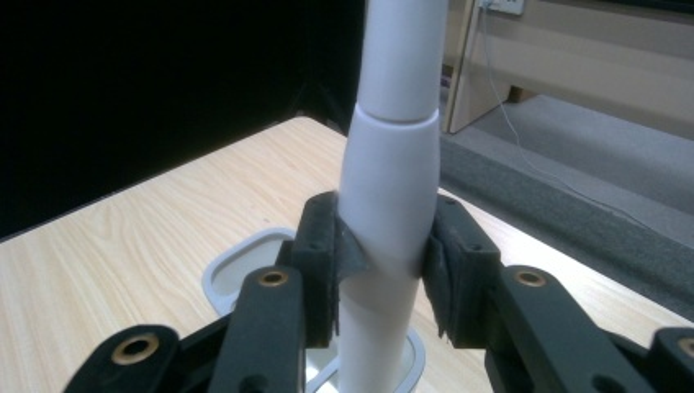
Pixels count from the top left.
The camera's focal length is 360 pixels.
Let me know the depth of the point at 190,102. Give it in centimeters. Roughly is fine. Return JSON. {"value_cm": 103}
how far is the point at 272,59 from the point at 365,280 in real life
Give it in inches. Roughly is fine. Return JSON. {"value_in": 48}
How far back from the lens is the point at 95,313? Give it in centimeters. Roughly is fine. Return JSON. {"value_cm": 34}
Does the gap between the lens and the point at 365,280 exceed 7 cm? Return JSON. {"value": true}
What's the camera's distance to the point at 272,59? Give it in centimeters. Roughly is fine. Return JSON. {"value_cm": 119}
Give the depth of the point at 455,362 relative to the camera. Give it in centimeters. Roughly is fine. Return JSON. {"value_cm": 31}
